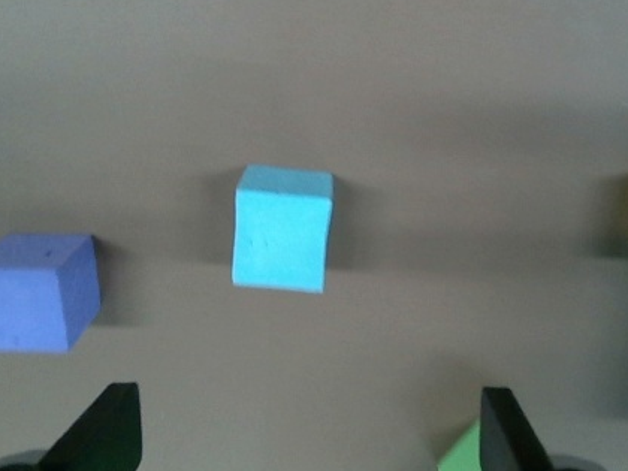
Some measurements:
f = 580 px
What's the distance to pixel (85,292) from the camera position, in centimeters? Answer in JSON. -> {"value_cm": 42.6}
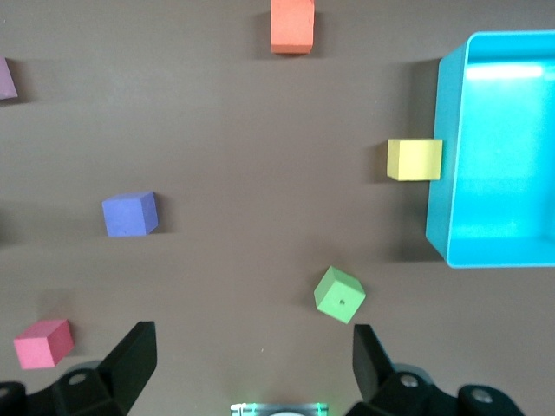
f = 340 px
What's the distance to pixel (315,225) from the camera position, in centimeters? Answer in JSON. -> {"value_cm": 58.8}
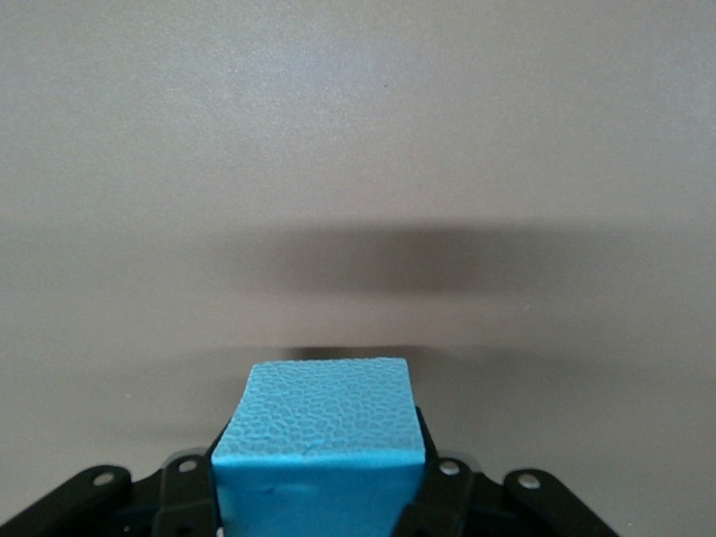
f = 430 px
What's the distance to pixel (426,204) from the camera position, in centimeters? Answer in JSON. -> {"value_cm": 18.7}
